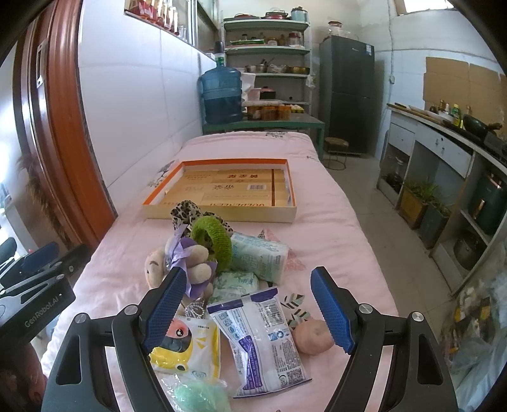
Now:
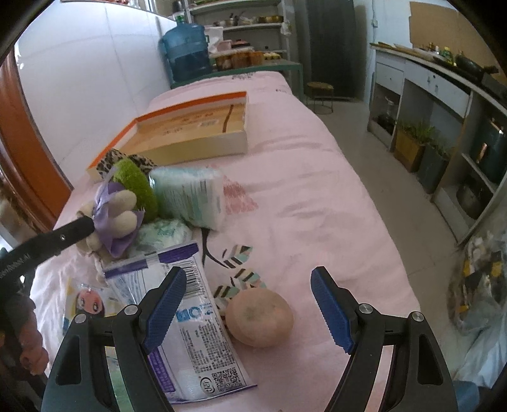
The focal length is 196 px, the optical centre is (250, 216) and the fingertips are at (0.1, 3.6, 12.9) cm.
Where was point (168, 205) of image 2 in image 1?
[244, 264]
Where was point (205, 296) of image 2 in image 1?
[285, 324]
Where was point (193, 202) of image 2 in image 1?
[267, 267]
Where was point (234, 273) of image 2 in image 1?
[294, 311]
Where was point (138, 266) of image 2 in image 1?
[236, 304]
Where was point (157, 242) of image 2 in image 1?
[239, 287]
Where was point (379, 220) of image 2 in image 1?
[383, 279]
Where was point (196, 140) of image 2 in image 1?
[254, 207]
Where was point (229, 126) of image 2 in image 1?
[277, 195]
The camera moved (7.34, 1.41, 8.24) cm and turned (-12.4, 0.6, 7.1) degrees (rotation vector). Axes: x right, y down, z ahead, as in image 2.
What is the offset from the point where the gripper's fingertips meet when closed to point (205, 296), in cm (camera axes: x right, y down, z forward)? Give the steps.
In image 1: (285, 324)
Lens distortion: too large to triangulate
Estimated depth ≈ 11.7 cm
Right of the camera ≈ -2.9 cm
Down from the camera ≈ 5.2 cm
From the fingertips = (right, down, depth) - fingertips = (-2.9, 5.2, 11.7) - (0.1, 3.6, 12.9) = (-3.0, 1.6, -1.2) cm
Between the fingers? maybe
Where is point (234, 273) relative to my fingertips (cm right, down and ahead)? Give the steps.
In image 1: (294, 311)
Lens distortion: too large to triangulate
Estimated depth ≈ 15.3 cm
Right of the camera = (x - centre x) · depth / focal length = (234 - 250) · 15.3 / 196 = -1.2 cm
Down from the camera = (y - centre y) · depth / focal length = (273 - 216) · 15.3 / 196 = 4.4 cm
From the fingertips = (right, down, depth) - fingertips = (-1.2, 4.4, 15.3) - (0.1, 3.6, 12.9) = (-1.3, 0.8, 2.4) cm
Between the fingers? no
